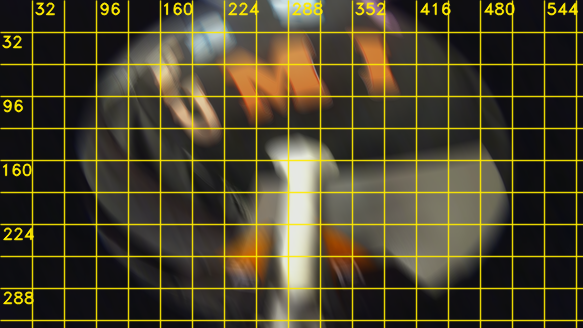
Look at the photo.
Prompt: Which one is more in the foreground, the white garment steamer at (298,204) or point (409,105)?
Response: The white garment steamer at (298,204)

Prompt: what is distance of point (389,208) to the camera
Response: Approximately 16.2cm

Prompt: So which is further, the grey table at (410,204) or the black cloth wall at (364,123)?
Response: The black cloth wall

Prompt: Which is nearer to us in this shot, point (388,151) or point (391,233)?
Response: Point (391,233)

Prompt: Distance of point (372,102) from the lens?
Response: Approximately 58.4cm

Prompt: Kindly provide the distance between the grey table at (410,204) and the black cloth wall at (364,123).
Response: Approximately 64.6cm

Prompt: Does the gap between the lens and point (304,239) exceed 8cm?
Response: Yes

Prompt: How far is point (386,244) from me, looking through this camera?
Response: Approximately 12.9cm

